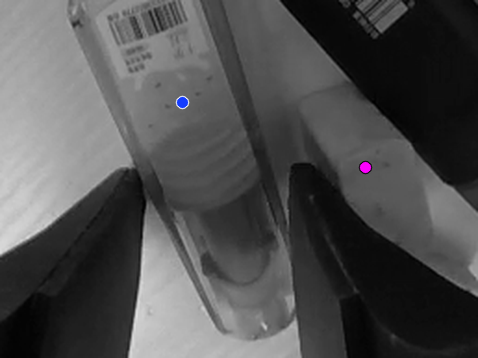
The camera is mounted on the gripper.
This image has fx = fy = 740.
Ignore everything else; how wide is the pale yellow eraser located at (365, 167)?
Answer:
0.014m.
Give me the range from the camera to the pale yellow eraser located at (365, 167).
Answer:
0.120m.
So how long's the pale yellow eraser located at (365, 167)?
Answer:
0.036m.
